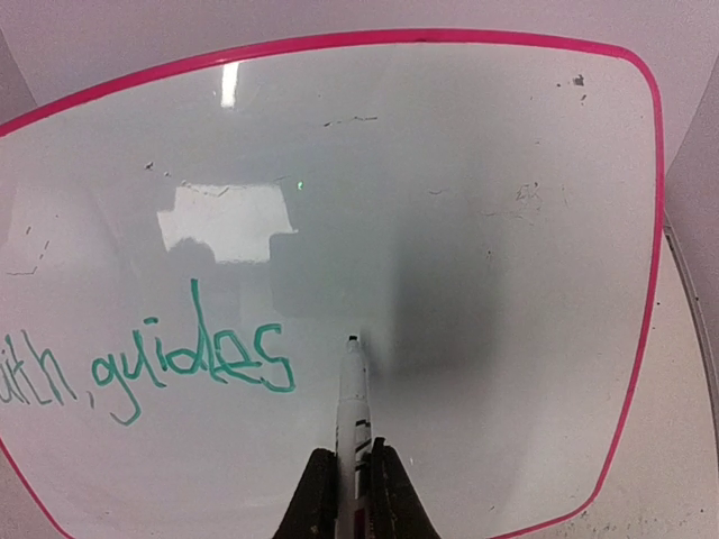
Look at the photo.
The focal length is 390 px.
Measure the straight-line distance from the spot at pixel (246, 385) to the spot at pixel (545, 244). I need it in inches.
5.7 in
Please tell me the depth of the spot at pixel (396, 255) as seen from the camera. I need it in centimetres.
15.0 cm
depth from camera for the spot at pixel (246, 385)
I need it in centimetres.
16.3 cm
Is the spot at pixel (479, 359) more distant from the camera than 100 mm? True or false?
True
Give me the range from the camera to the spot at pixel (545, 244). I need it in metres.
0.151 m
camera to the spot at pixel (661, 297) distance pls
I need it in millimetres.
335 mm
